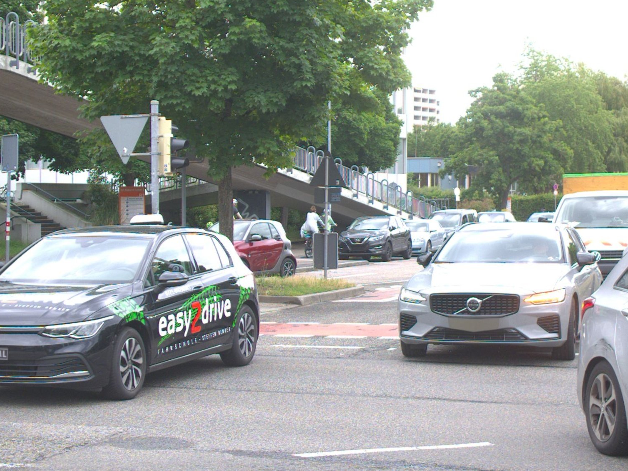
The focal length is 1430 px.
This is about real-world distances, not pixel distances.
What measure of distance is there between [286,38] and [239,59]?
6.01 ft

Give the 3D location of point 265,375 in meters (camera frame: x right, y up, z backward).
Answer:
(-0.48, -1.36, -13.94)

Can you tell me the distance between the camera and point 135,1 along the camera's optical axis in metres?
25.5

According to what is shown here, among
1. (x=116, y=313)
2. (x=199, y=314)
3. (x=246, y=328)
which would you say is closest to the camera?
(x=116, y=313)

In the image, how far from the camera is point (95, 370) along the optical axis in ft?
38.2

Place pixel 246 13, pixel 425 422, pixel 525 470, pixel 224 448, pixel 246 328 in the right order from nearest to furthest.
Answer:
pixel 525 470
pixel 224 448
pixel 425 422
pixel 246 328
pixel 246 13

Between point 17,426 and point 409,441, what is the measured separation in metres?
2.94

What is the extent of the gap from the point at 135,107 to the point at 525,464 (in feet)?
58.4

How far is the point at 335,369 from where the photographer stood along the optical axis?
47.0ft

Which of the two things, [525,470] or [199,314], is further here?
[199,314]

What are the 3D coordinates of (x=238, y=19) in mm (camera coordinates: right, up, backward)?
(-1245, 3520, -23379)

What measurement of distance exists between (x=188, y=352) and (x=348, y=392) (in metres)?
1.48

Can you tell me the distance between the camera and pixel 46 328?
11.7 meters

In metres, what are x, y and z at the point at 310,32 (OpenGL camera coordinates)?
(-0.06, 3.43, -24.23)

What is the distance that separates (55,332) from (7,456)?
2449 mm

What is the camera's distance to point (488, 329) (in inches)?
569

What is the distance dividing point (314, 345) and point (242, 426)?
6.38 meters

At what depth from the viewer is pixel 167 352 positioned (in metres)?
12.4

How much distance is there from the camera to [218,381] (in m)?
13.4

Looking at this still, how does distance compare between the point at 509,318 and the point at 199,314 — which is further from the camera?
the point at 509,318

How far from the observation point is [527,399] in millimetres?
12038

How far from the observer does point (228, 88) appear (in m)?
23.8
